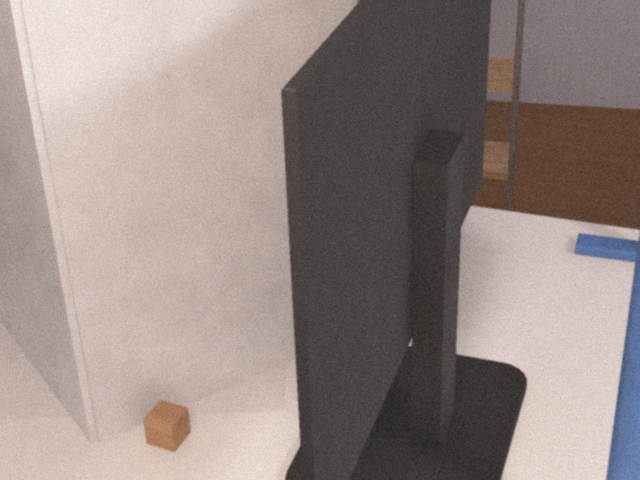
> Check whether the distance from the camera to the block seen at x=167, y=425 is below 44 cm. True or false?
False
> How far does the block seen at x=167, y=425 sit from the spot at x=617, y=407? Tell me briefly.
~37.8 cm
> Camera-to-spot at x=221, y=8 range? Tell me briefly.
I'd say 85.9 cm.
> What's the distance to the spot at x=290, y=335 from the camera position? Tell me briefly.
That's 105.1 cm.
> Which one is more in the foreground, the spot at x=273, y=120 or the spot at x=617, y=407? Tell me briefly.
I'd say the spot at x=617, y=407.
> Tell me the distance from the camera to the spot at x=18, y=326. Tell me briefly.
107.4 cm, roughly.
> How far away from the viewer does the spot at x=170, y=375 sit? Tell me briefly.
It's about 98.8 cm away.
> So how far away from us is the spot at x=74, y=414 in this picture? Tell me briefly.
Roughly 99.2 cm.
